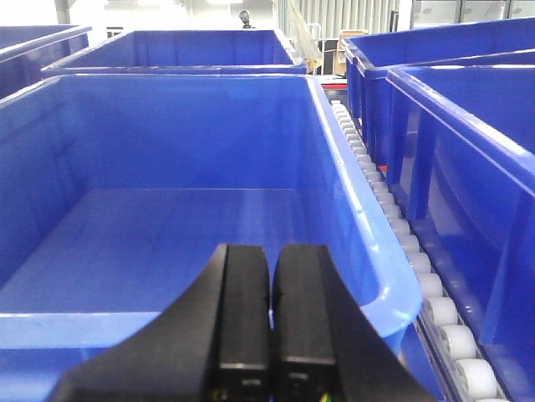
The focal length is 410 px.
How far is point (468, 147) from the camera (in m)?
0.35
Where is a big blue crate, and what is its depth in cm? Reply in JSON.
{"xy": [246, 50], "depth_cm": 95.2}
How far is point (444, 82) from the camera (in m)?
0.56
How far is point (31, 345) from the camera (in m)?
0.14
